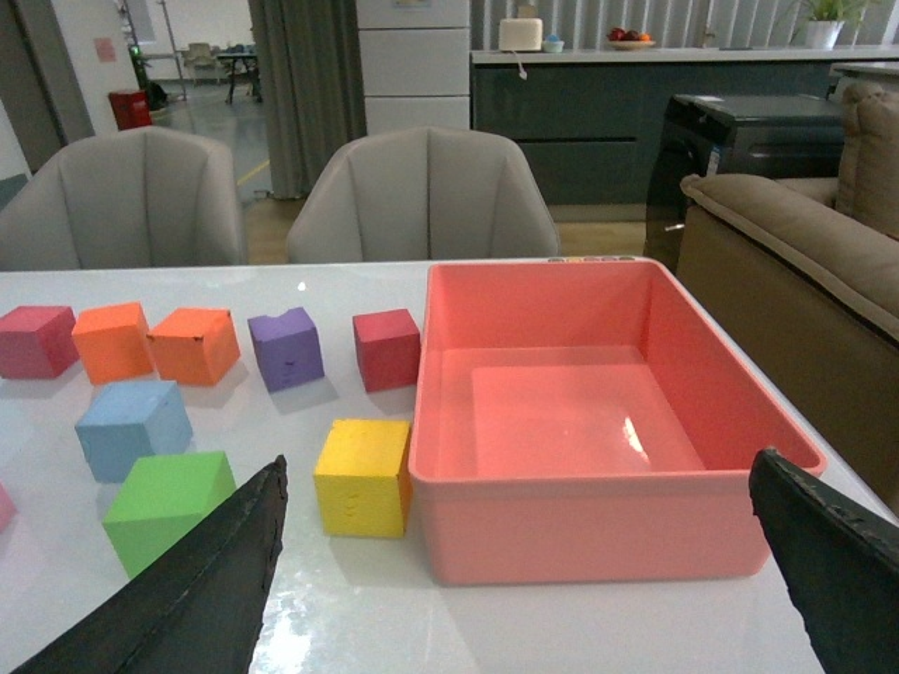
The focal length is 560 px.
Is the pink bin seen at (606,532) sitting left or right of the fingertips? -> right
